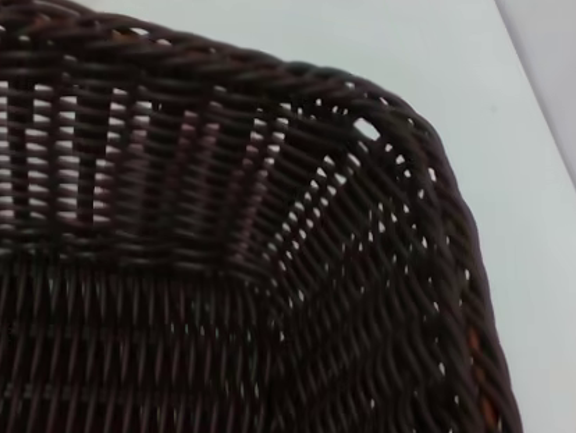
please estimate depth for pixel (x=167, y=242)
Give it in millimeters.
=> 303 millimetres
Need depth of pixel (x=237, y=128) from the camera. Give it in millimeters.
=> 265 millimetres
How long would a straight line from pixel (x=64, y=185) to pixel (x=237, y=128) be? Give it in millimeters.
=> 62 millimetres
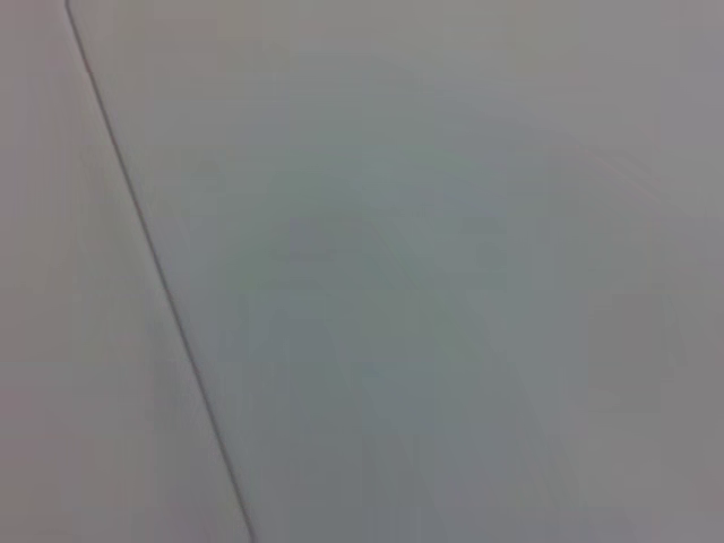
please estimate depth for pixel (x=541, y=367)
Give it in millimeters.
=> 381 millimetres
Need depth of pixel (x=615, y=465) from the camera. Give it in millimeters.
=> 361 millimetres
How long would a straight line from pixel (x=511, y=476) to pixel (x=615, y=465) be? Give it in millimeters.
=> 55 millimetres
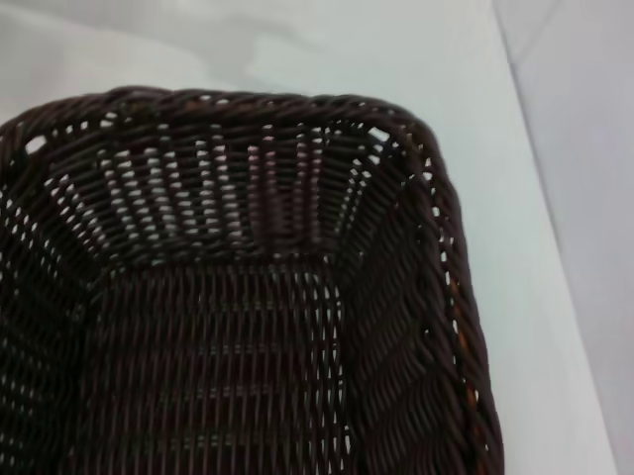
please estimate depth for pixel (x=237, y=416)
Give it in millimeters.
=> 323 millimetres
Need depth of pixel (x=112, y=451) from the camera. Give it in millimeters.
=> 305 millimetres
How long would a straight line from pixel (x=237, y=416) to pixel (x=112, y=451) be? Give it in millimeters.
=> 64 millimetres
